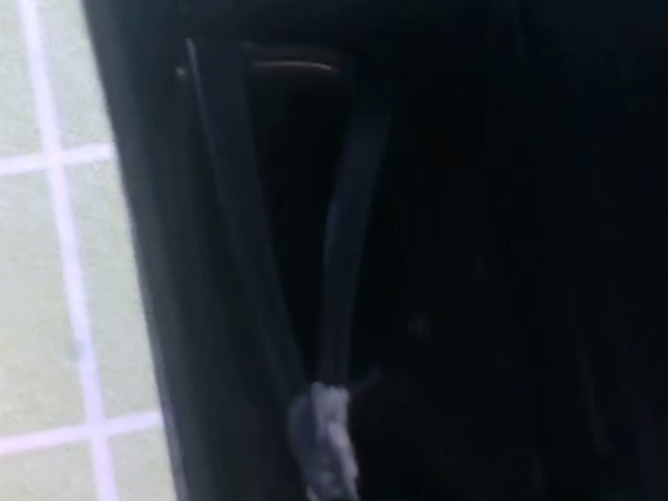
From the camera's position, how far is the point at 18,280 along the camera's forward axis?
187 millimetres

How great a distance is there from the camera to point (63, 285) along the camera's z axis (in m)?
0.187

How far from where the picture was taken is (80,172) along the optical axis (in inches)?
7.51

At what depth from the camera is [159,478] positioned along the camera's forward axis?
0.603ft

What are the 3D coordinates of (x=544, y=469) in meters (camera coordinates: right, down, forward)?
(0.032, 0.033, 0.162)

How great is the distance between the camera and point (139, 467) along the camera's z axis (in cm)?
18.4

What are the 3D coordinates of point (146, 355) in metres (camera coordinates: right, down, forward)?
(-0.032, 0.018, 0.187)

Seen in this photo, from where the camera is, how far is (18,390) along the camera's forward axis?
18.4 cm

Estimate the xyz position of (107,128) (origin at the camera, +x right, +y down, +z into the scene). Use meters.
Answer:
(-0.040, -0.021, 0.192)

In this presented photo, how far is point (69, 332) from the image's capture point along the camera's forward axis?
0.186 m

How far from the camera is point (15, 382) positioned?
0.184 metres

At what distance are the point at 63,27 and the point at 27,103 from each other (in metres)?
0.015

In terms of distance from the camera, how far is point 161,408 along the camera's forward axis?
0.184 m
